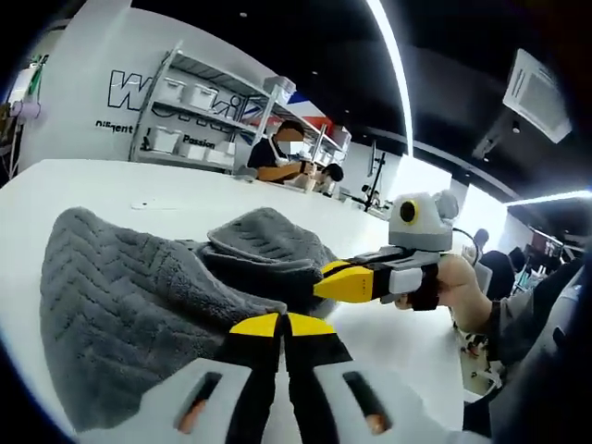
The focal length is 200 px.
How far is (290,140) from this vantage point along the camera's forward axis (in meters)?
1.464

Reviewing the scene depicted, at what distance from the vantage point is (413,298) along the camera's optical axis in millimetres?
172

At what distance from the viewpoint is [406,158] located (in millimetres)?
5244

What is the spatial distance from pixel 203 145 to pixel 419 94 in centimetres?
370.1

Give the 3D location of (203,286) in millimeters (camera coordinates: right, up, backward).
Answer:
(-64, -46, -130)

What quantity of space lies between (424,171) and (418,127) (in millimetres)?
1952

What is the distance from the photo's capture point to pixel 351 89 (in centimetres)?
296.5

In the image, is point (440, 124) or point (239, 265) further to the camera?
point (440, 124)

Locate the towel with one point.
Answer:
(139, 305)

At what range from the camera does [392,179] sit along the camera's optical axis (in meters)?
5.479

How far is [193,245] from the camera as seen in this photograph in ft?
0.702

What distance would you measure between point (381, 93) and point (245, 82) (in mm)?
2491

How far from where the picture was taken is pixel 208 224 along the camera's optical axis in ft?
1.111

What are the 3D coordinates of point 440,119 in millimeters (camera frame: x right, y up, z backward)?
(3034, 2089, -2610)

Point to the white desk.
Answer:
[111,185]

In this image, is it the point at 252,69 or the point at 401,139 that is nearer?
the point at 252,69

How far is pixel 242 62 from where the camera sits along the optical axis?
7.303ft

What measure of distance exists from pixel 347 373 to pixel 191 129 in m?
2.903

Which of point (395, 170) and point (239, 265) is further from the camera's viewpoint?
point (395, 170)
